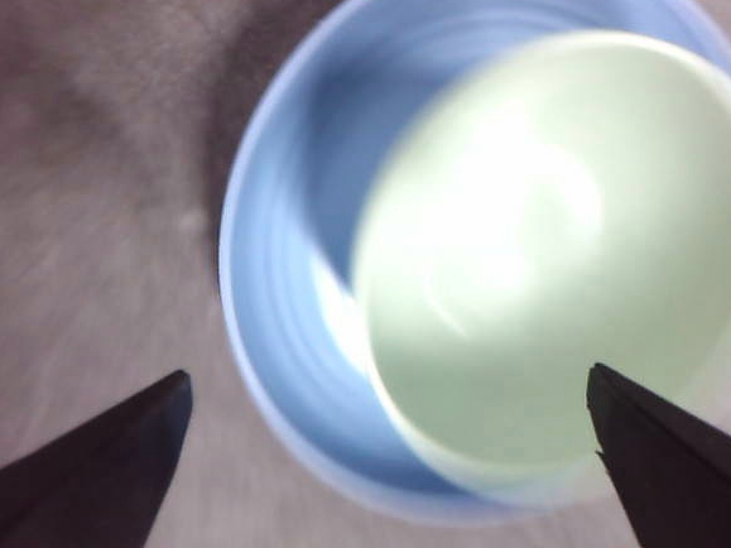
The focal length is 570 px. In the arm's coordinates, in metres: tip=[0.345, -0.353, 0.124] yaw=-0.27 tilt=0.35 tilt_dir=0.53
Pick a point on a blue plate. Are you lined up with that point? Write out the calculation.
Blue plate: pixel (439, 14)
Where the gripper would land: (334, 299)
Offset right in the image ≈ 0.036 m
Offset up in the image ≈ 0.100 m
Image right, in the arm's axes = (cos(yaw), sin(yaw)) = (cos(-0.27), sin(-0.27)) = (0.964, -0.267)
Image up, in the arm's axes = (-sin(yaw), cos(yaw)) = (0.267, 0.964)
Move = offset right × image right + offset up × image up = 0.036 × (0.964, -0.267) + 0.100 × (0.267, 0.964) = (0.061, 0.087) m
Target = tip + move = (0.345, -0.353) + (0.061, 0.087) = (0.406, -0.266) m
Distance to move = √(0.061² + 0.087²) = 0.106 m
Lined up (within 0.02 m)? 0.106 ≥ 0.02, so no
